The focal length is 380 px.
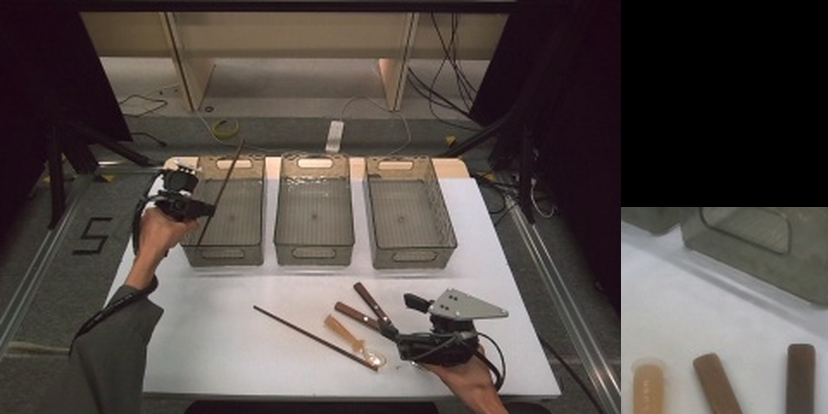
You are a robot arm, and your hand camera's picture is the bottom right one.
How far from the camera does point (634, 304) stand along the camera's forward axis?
0.29 metres

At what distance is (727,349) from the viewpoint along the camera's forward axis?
0.819ft

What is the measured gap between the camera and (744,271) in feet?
1.01

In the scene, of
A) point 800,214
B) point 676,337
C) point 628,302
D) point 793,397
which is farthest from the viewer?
point 628,302

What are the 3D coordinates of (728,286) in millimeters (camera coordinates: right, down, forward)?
(3, -18, 301)

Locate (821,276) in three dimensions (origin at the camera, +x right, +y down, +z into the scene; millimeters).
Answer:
(64, -22, 258)

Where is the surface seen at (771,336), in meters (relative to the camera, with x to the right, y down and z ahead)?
(0.031, 0.017, 0.257)

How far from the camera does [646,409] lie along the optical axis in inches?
8.35

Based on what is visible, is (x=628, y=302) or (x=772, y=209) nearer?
(x=772, y=209)

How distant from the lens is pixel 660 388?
22.4cm

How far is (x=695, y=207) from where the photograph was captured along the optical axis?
12.12 inches

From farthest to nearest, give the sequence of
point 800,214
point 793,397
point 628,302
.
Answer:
1. point 628,302
2. point 800,214
3. point 793,397

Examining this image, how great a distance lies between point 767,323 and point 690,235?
4.55 inches

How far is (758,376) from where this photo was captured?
231 mm

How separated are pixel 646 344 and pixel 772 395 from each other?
9.4cm

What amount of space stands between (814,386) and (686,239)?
18.0 cm

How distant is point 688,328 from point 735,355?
43 millimetres

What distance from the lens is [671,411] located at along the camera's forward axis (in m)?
0.21

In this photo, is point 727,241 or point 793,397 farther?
point 727,241

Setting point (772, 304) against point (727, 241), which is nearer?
point (772, 304)

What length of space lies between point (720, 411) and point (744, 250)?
0.450 feet

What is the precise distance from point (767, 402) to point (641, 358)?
0.291 ft

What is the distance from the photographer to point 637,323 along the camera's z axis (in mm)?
276
